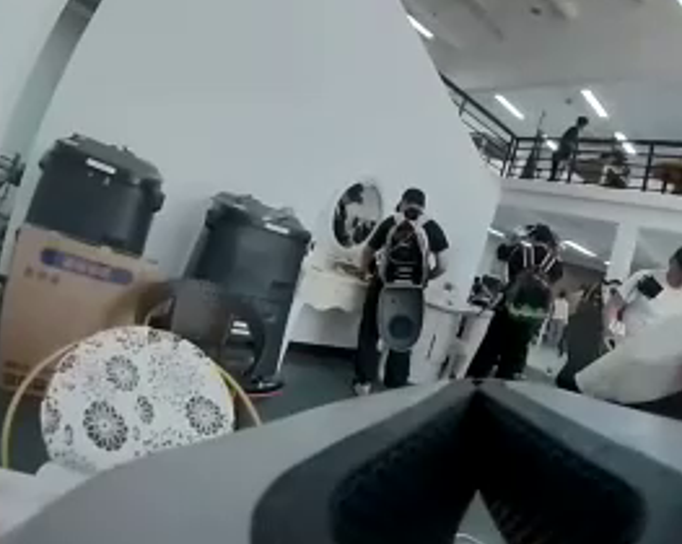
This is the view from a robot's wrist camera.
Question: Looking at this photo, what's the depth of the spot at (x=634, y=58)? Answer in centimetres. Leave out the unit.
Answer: 405.5

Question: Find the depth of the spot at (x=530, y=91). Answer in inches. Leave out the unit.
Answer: 224.1

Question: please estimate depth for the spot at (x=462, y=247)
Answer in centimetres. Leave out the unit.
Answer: 383.1

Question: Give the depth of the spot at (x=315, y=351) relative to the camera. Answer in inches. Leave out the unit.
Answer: 127.9

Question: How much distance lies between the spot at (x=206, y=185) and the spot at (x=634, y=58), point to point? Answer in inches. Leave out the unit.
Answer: 229.7

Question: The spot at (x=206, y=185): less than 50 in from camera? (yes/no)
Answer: no

